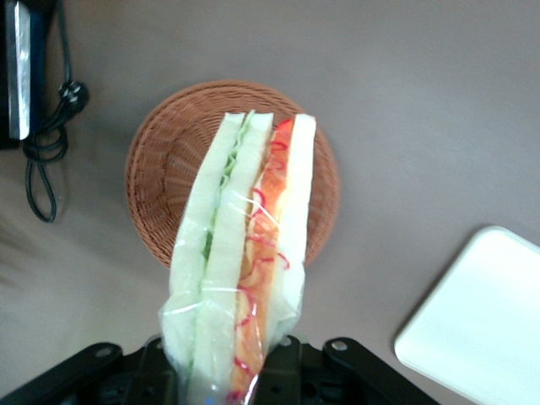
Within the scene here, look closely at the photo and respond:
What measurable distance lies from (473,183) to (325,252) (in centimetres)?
23.6

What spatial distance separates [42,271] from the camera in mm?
557

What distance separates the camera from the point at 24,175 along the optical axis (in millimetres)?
519

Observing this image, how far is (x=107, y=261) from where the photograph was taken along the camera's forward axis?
543 mm

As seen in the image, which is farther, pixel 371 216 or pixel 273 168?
pixel 371 216

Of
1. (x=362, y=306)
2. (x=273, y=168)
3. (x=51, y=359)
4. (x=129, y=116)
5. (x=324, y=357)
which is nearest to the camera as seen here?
(x=324, y=357)

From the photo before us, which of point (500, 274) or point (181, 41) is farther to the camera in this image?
point (500, 274)

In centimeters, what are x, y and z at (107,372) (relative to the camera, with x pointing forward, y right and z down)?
(10.3, -5.2, 5.3)

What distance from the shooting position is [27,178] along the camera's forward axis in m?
0.519

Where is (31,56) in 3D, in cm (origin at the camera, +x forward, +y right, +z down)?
(41.0, -30.3, -19.0)

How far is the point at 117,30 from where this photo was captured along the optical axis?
1.500ft

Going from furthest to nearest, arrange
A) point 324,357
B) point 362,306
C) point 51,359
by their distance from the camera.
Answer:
point 51,359 → point 362,306 → point 324,357

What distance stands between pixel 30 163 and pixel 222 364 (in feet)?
1.841

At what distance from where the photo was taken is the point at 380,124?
0.460 metres

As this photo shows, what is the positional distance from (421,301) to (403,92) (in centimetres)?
32.0

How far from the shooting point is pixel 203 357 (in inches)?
3.99

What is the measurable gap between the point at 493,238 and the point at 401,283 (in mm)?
148

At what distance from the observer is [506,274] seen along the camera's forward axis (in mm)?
493

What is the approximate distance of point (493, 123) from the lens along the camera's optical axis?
1.470ft

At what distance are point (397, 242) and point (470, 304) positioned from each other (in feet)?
0.504

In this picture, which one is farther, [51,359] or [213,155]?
[51,359]

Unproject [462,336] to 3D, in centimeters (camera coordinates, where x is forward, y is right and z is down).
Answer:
(52.1, 30.5, 20.7)

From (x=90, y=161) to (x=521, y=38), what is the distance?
628mm
